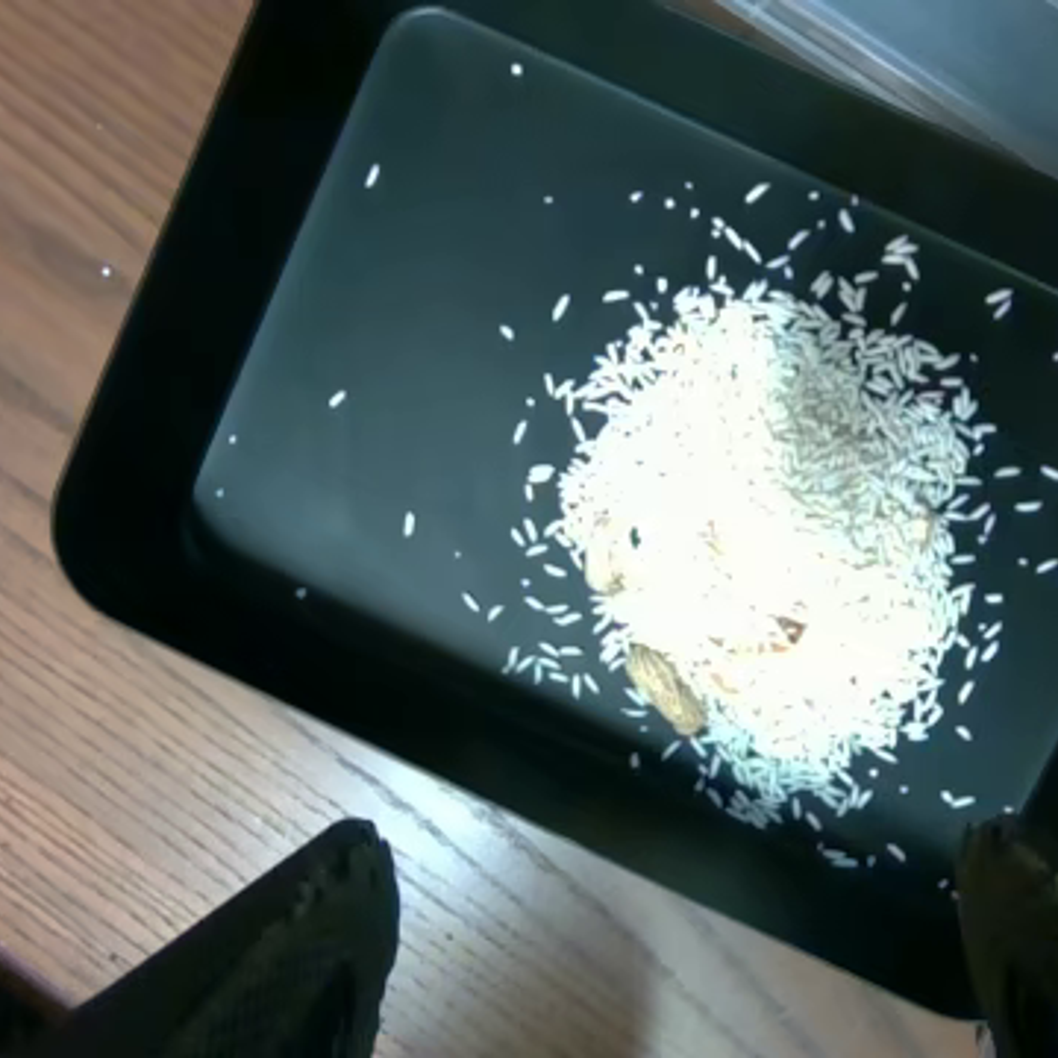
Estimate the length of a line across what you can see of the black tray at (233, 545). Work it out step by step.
Physical size ≈ 18.9 cm
Opposite edges: (522, 812), (861, 101)
Size in pixels = √((861 - 522)² + (812 - 101)²) = 788 px
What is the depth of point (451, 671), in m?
0.268
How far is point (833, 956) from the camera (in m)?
0.229
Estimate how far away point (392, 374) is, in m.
0.263
